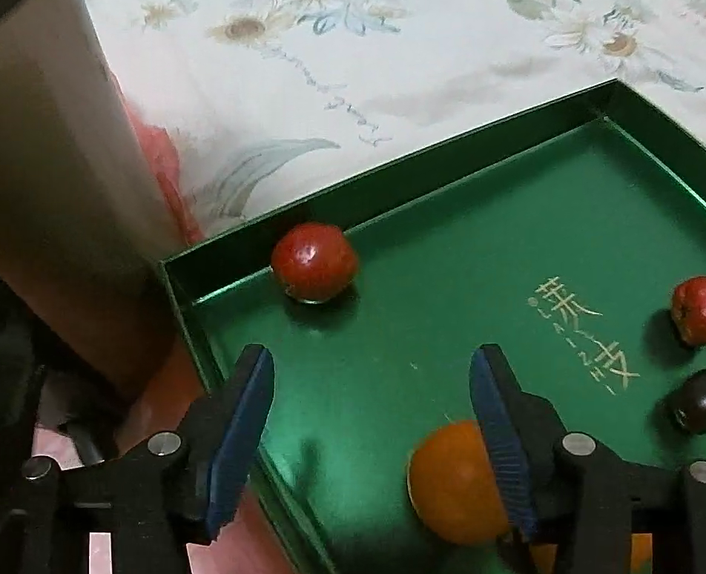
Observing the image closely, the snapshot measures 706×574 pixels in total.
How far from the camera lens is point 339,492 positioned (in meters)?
0.15

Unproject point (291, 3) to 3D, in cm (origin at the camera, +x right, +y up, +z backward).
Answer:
(-5.6, 24.5, -33.9)

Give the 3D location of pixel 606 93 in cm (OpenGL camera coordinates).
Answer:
(17.0, 12.6, -25.1)

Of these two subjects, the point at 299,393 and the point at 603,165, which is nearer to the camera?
the point at 299,393

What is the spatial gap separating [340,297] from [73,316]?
0.11 meters

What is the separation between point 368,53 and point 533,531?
308 millimetres

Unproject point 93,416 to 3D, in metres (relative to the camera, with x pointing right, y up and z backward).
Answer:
(-0.105, -0.055, -0.159)

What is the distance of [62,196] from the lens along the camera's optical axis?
0.12 meters

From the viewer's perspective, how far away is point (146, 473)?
68 millimetres

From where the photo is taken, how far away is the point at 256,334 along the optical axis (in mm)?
188

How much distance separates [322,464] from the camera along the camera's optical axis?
0.522ft

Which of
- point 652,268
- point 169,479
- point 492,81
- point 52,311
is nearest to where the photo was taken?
point 169,479

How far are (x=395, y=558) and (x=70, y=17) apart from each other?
0.20 metres

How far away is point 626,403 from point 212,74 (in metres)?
0.32

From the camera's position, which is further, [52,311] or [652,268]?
[652,268]

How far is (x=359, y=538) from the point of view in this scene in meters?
0.14

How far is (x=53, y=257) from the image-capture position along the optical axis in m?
0.12

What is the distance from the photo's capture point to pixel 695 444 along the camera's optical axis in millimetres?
151

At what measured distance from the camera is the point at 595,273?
0.659 feet

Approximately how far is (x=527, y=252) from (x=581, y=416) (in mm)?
84

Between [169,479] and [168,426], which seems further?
[168,426]

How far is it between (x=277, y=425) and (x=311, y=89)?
0.20 meters

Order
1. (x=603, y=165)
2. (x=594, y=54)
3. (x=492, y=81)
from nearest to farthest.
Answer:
(x=603, y=165) < (x=492, y=81) < (x=594, y=54)
